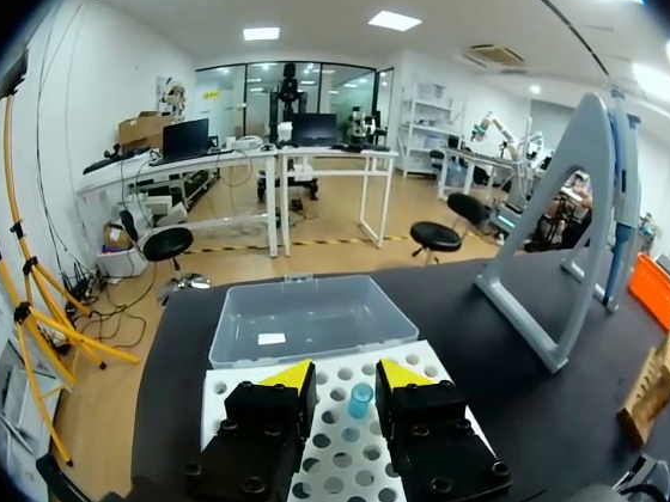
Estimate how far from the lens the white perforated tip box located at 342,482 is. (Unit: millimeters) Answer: 69 mm.
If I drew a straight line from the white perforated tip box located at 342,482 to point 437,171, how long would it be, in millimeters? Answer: 4705 mm.
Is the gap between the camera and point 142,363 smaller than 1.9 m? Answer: Yes.
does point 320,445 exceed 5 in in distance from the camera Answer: No.
